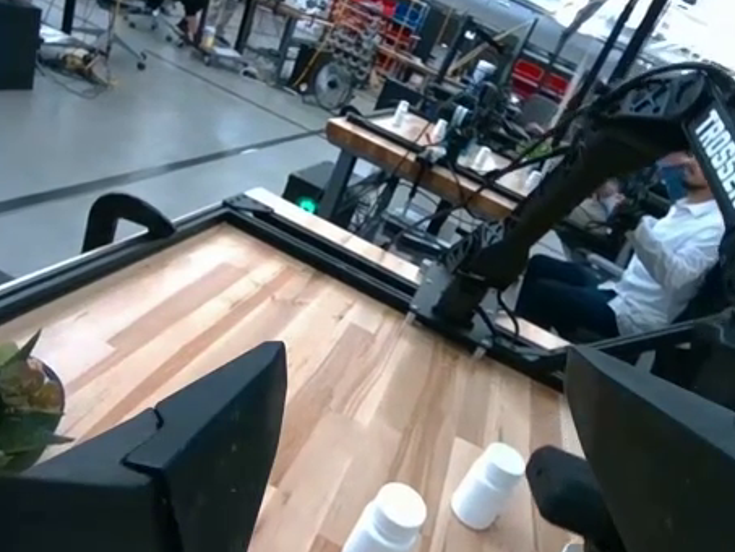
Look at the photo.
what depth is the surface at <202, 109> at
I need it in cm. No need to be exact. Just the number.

416

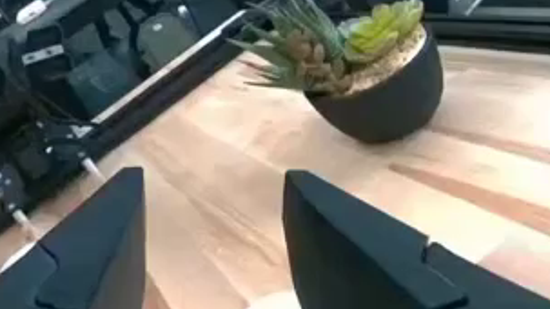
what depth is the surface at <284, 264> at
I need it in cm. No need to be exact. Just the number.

41

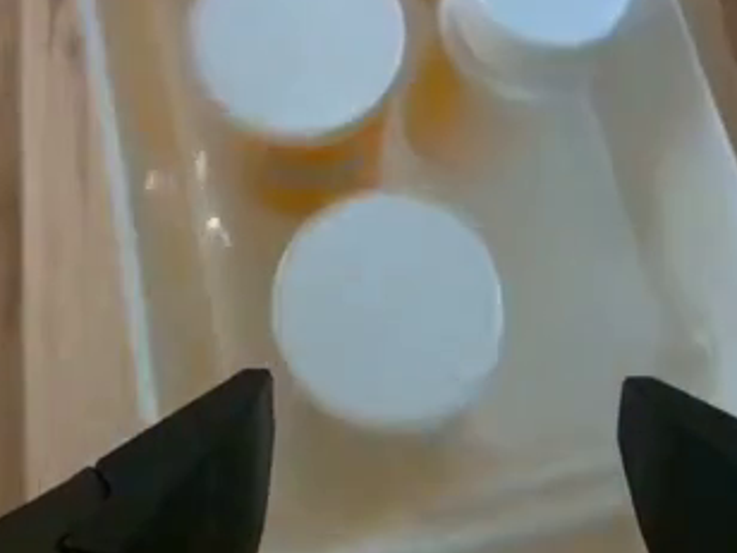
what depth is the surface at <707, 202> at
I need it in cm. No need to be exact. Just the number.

19

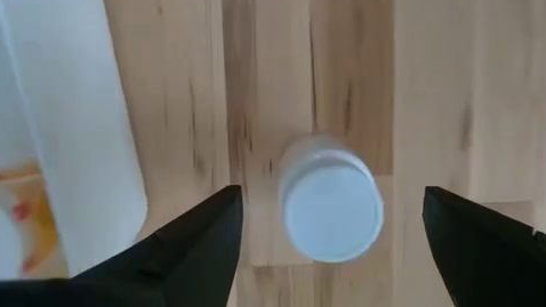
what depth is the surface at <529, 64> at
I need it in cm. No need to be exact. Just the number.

19

